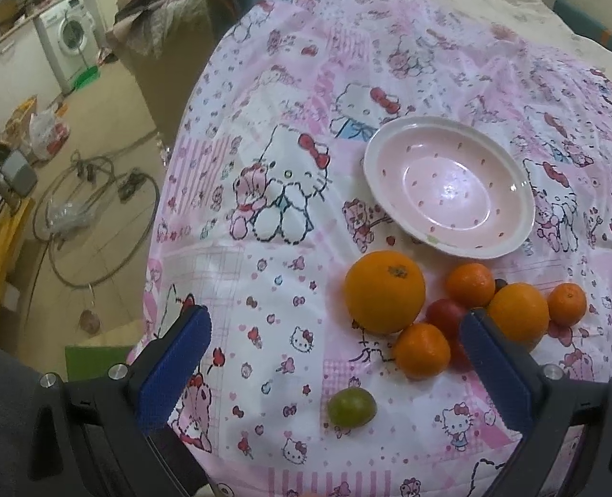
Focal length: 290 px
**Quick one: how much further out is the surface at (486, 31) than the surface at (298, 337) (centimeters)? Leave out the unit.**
33

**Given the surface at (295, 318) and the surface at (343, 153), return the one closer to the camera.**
surface at (295, 318)

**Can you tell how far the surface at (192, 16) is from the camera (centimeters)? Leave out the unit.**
50

